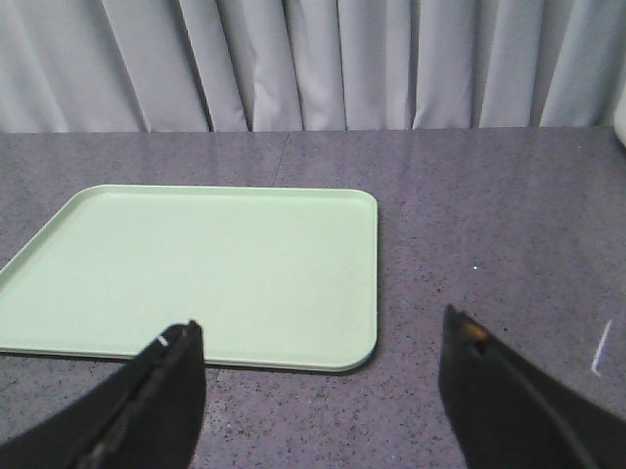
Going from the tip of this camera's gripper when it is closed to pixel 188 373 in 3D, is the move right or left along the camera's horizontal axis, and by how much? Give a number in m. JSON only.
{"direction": "left", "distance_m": 0.029}

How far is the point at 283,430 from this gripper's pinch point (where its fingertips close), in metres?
0.257

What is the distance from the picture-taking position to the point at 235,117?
775mm

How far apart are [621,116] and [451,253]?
0.344m

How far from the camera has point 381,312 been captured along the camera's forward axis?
433 mm

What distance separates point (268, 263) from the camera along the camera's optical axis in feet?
1.615

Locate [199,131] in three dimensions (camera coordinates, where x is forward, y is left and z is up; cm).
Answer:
(78.8, 18.1, 15.0)

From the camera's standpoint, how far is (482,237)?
515 millimetres

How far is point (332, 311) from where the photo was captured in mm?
434

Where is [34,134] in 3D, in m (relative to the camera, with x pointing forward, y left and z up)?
(0.807, 0.457, 0.148)

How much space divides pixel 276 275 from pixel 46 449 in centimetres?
41.1

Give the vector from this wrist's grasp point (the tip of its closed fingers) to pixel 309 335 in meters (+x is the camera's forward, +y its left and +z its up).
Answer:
(0.295, 0.003, -0.064)

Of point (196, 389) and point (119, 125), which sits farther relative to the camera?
point (119, 125)

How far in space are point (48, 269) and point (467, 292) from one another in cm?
42.0

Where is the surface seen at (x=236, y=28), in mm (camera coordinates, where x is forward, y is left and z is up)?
(703, 107, 282)

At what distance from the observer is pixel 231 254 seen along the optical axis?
0.504m

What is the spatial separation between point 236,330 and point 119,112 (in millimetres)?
517

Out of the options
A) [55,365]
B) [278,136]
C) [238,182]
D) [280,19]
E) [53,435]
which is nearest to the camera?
[53,435]

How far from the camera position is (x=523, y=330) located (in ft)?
1.339

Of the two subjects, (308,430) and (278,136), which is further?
(278,136)

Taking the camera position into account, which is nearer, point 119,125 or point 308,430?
point 308,430

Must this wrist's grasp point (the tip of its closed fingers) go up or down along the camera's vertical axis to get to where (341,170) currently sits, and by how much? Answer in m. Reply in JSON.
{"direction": "up", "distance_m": 0.104}

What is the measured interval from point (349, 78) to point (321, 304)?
0.406 meters

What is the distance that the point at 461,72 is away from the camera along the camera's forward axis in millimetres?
695

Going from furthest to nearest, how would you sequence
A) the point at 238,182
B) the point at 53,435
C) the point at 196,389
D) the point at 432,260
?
the point at 238,182, the point at 432,260, the point at 196,389, the point at 53,435

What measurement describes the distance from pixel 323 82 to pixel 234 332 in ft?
1.457

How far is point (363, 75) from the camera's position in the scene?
0.717 metres
